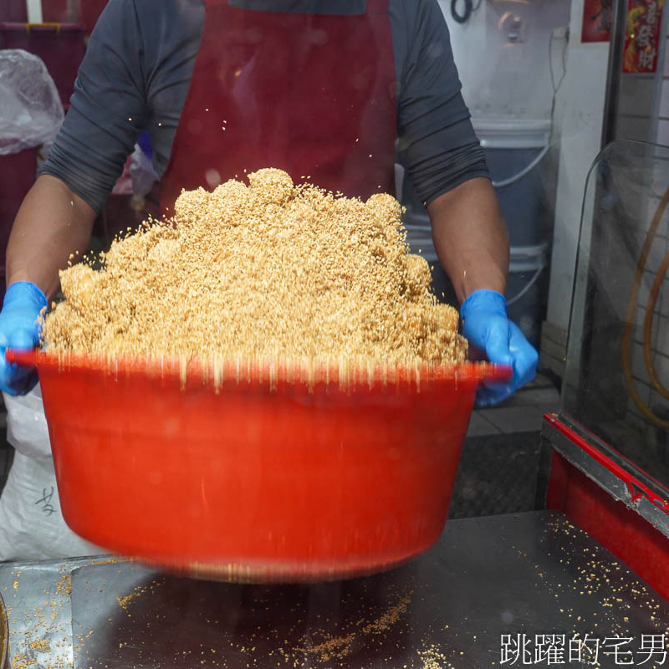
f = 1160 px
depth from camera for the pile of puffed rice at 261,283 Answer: 1.196m.
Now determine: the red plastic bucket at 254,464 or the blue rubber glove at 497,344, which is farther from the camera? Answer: The blue rubber glove.
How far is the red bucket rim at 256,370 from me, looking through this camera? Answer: 1.060m.
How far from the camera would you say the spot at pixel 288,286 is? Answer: 1.195m.
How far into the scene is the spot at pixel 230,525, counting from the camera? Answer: 1.130m.
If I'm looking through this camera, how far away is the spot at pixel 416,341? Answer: 1.170m.
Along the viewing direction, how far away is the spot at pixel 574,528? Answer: 1.567m.
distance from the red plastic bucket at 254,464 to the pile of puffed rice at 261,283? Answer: 0.198m.
